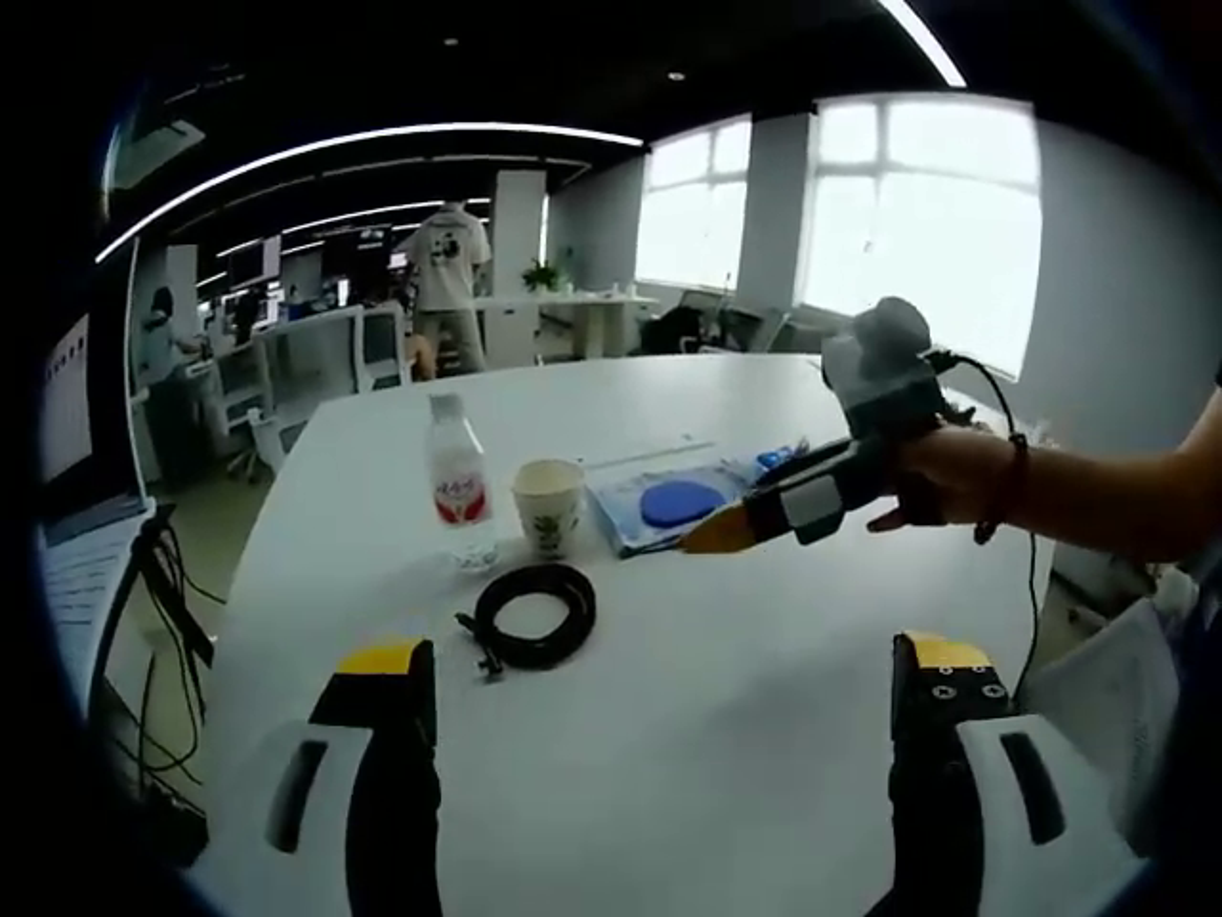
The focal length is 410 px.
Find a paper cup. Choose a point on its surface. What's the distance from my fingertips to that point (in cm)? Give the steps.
Where the fingertips would meet: pixel (642, 628), depth ≈ 12.4 cm
Paper cup: pixel (545, 478), depth ≈ 39.5 cm
Forward = object depth - fingertip depth = 39.5 - 12.4 = 27.1 cm
Right of the fingertips ≈ -10.2 cm
Down from the fingertips ≈ -4.4 cm
Distance = √(forward² + right² + down²) = √(27.1² + (-10.2)² + (-4.4)²) = 29.3 cm
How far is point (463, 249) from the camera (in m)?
2.061
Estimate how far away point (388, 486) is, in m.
0.471
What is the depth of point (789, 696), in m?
0.261
